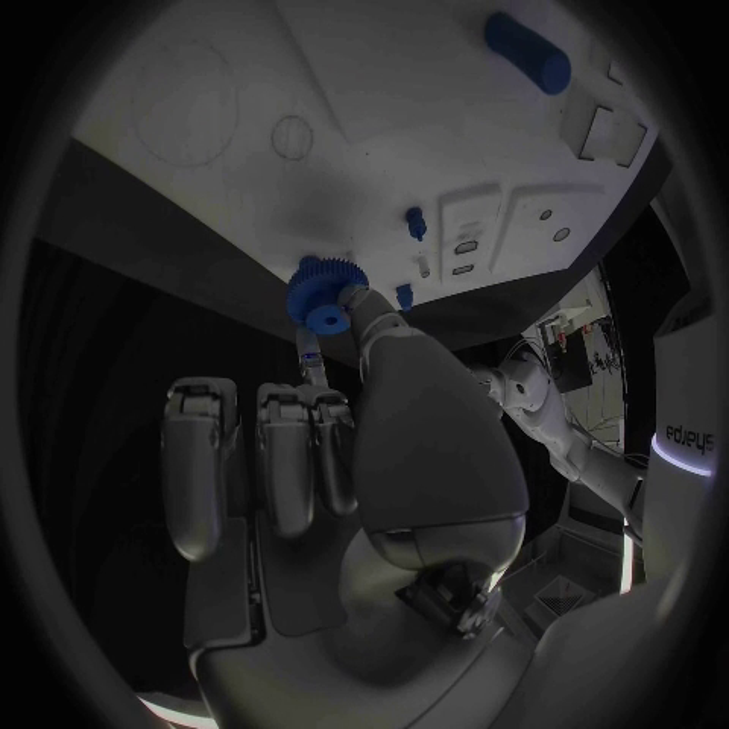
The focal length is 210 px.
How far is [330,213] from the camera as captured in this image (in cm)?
13.8

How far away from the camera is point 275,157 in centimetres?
9.0

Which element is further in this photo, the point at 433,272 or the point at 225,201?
the point at 433,272

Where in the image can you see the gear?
(321, 296)

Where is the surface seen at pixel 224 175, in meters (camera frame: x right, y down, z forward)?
(-0.083, -0.093, 0.088)

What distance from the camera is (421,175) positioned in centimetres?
11.4

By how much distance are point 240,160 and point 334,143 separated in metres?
0.056

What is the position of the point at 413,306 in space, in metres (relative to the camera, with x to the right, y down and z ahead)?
(0.086, -0.074, 0.313)

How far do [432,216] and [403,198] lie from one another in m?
0.033

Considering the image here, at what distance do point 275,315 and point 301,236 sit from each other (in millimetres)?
150

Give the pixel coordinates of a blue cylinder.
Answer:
(529, 50)

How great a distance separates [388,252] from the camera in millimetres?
191

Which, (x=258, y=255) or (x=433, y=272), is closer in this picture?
(x=258, y=255)

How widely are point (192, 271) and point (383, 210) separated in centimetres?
18.7

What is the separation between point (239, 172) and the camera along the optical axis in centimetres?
9.0

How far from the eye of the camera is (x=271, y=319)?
0.289m

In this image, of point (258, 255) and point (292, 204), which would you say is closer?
point (292, 204)

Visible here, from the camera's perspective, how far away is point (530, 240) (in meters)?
0.158

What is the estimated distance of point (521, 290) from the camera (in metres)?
0.288
